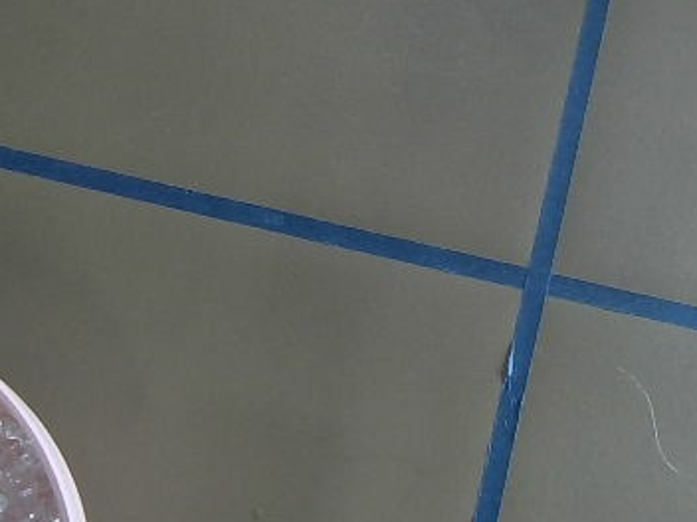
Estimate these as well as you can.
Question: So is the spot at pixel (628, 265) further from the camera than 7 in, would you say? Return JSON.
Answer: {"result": true}

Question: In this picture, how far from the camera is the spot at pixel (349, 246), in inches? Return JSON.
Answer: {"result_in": 16.0}

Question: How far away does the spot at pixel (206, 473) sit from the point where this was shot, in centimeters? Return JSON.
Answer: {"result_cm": 39.1}

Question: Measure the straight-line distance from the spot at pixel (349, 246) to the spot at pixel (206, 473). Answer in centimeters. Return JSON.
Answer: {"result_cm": 11.6}

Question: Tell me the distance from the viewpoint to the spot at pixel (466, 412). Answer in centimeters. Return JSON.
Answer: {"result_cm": 39.3}

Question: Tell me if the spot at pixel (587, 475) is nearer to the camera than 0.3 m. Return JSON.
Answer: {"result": false}

